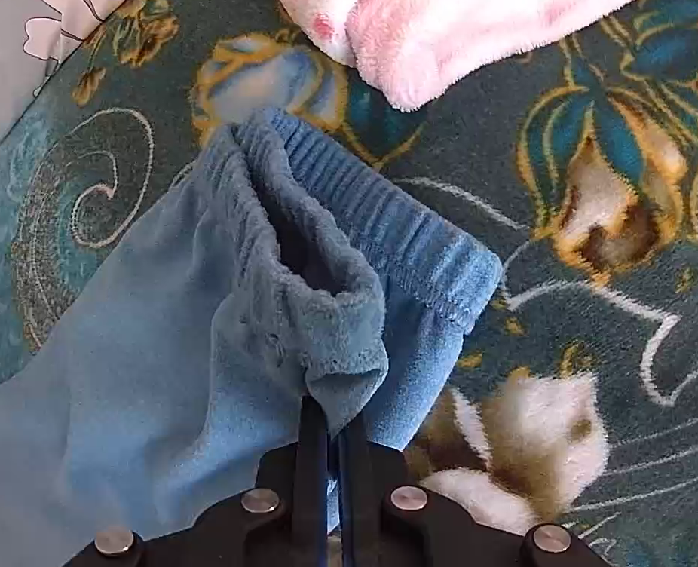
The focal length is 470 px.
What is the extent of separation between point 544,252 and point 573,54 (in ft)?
0.254

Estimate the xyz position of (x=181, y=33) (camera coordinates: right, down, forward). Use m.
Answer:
(-0.088, -0.135, 0.211)

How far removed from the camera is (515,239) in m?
0.145

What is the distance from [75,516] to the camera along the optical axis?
169 mm

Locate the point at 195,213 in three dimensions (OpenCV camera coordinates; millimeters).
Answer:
(-57, -26, 165)

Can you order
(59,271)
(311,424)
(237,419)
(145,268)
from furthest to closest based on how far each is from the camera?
(59,271) > (145,268) > (237,419) > (311,424)

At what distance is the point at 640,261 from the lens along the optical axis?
129 millimetres

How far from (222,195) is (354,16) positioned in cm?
7.4

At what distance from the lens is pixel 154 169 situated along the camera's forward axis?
20.6 centimetres

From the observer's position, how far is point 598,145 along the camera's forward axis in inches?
5.38

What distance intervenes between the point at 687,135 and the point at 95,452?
0.261 metres

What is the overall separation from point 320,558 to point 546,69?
6.51 inches

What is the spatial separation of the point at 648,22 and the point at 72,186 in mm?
297

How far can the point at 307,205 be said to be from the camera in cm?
13.6

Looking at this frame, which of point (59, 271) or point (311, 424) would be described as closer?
point (311, 424)

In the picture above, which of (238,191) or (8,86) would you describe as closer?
(238,191)

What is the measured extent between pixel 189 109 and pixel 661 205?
0.664 feet

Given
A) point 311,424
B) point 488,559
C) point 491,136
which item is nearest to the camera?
point 488,559

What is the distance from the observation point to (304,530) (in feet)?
0.247

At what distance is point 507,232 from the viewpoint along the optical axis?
14.6cm

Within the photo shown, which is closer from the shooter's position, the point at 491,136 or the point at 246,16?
the point at 491,136

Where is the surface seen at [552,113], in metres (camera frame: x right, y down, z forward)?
(0.072, -0.059, 0.143)

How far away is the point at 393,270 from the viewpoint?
0.451ft
